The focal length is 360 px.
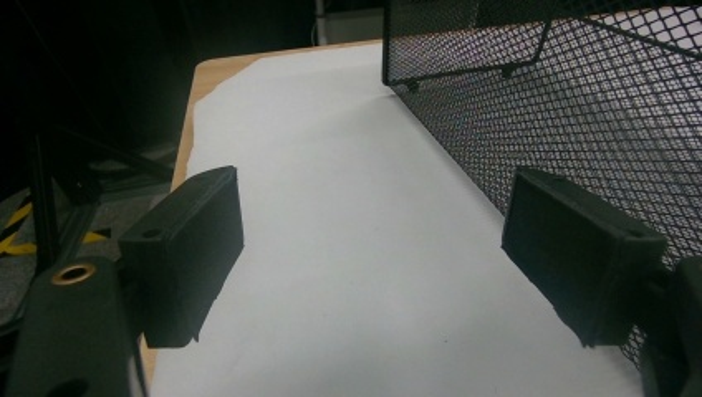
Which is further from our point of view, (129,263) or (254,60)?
(254,60)

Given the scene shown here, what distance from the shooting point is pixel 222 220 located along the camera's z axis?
94 mm

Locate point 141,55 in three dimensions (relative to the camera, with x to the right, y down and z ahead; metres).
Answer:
(-0.702, -0.481, 1.194)

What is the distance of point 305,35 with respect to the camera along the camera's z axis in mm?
1625

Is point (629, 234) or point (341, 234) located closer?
point (629, 234)

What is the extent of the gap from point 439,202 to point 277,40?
1527 mm

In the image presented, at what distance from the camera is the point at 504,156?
26.4 centimetres

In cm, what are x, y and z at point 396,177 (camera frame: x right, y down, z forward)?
(3.1, -1.5, 25.1)

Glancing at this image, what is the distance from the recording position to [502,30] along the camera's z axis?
0.334 m

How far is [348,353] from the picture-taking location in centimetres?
15.6

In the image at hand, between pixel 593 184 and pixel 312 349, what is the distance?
0.209 meters

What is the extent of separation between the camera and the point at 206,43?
1.318 metres

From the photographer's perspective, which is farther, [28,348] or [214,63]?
[214,63]

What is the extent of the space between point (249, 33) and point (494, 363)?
154.1 cm

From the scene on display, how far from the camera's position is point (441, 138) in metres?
0.285

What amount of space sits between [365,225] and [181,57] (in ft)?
4.361

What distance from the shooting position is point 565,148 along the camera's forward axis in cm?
27.1

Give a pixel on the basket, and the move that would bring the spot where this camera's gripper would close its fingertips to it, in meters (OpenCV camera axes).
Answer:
(580, 106), offset (0.199, -0.077, 0.209)
